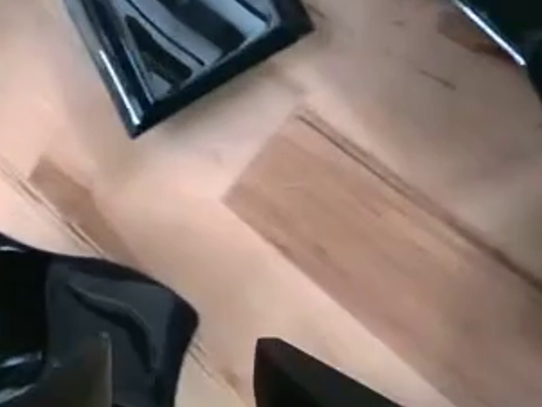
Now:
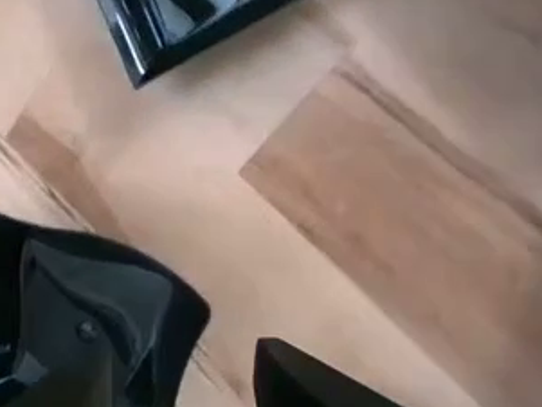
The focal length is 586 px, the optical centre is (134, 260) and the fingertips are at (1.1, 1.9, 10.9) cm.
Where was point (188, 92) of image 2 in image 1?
[175, 138]
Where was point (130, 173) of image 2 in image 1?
[133, 205]
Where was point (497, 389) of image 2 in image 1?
[443, 371]
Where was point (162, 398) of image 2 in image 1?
[167, 394]
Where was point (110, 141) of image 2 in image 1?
[115, 179]
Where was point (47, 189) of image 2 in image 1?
[66, 222]
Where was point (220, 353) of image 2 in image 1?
[216, 352]
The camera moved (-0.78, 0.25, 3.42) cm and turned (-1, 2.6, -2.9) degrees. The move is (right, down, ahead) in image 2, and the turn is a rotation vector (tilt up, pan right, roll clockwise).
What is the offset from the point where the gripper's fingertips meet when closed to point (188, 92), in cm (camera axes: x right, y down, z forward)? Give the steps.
Match in image 1: (175, 138)
Lens distortion: small
With the camera's turn undone = (175, 138) rotated by (1, -2.6, 2.9) degrees = (155, 129)
Shift in y = 129 - 92 = 37 px
Pixels from centre = 129 - 260 = -131 px
Depth = (focal length · move down - pixels from centre · move ahead) / shift = (586 · 0.25 - (-131) · 3.42) / 37 = (146.5 - (-448.02)) / 37 = 594.52 / 37 = 16.1 cm
Right of the camera = (x - centre x) · depth / focal length = (188 - 134) · 16.1 / 586 = 1.5 cm
Down from the camera = (y - centre y) · depth / focal length = (92 - 260) · 16.1 / 586 = -4.6 cm
From the fingertips = (right, down, depth) - fingertips = (1.5, -4.6, 16.1) - (1.1, 1.9, 10.9) = (0.4, -6.5, 5.2) cm
If I closed now, would that point be between the fingertips? no
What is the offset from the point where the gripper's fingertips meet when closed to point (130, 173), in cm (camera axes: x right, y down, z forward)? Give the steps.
Match in image 1: (133, 205)
Lens distortion: small
With the camera's turn undone = (133, 205) rotated by (1, -2.6, 2.9) degrees = (109, 194)
Shift in x = 109 - 130 = -21 px
Pixels from centre = 109 - 134 = -25 px
Depth = (focal length · move right - pixels from centre · move ahead) / shift = (586 · (-0.78) - (-25) · 3.42) / (-21) = (-457.08 - (-85.5)) / (-21) = -371.58 / (-21) = 17.7 cm
Right of the camera = (x - centre x) · depth / focal length = (130 - 134) · 17.7 / 586 = -0.1 cm
Down from the camera = (y - centre y) · depth / focal length = (173 - 260) · 17.7 / 586 = -2.6 cm
From the fingertips = (right, down, depth) - fingertips = (-0.1, -2.6, 17.7) - (1.1, 1.9, 10.9) = (-1.2, -4.5, 6.8) cm
If I closed now, would that point be between the fingertips? no
